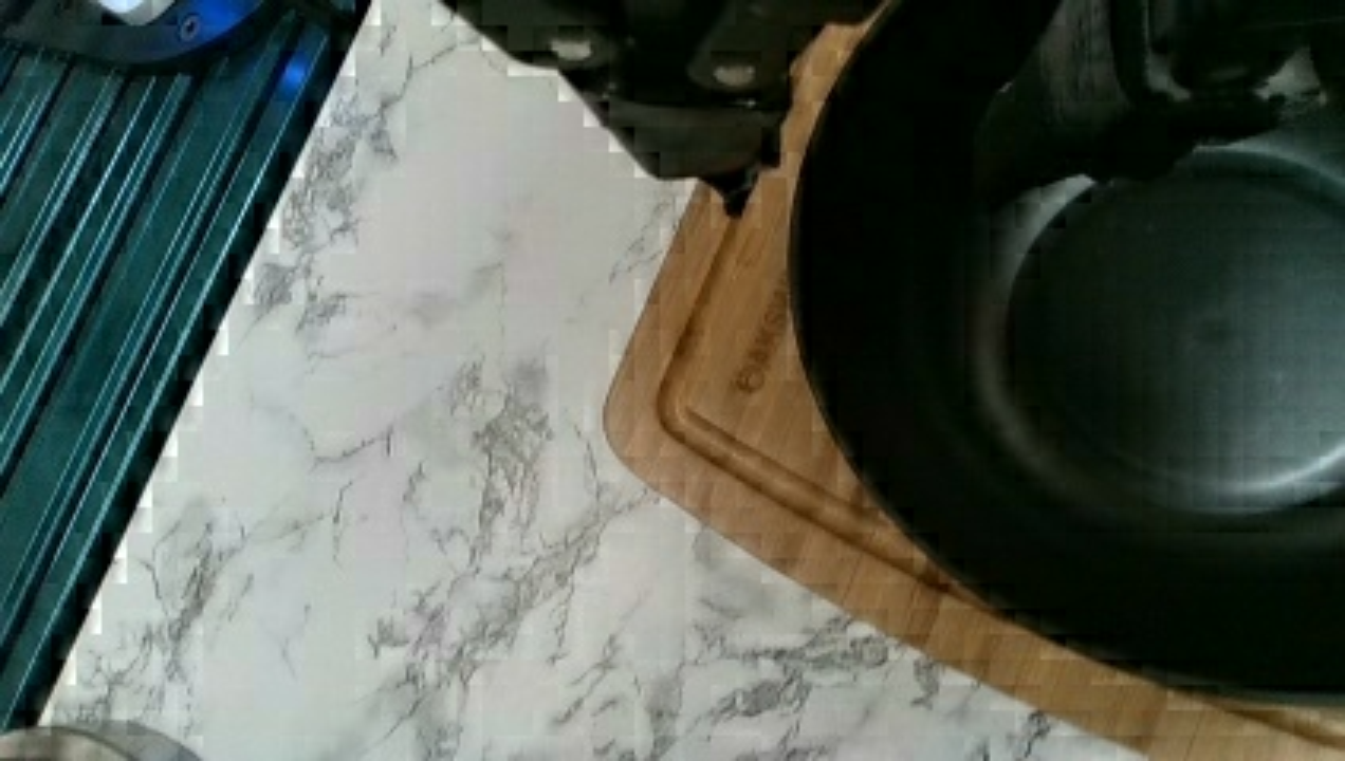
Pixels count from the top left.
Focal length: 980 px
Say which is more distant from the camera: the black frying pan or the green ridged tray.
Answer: The green ridged tray.
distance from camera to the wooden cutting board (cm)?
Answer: 27.2 centimetres.
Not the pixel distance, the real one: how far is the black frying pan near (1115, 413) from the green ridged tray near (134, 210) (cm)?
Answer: 38.9 centimetres.
